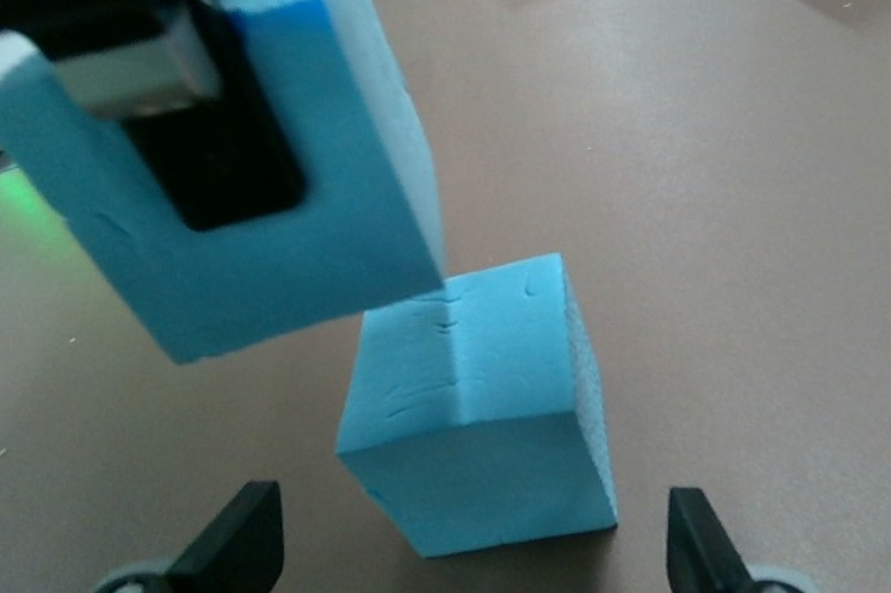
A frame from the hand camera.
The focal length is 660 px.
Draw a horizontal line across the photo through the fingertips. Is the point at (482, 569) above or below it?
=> below
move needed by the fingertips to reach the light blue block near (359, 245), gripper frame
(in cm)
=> left 2.3 centimetres, up 6.6 centimetres, back 2.4 centimetres
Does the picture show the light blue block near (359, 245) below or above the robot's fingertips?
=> above
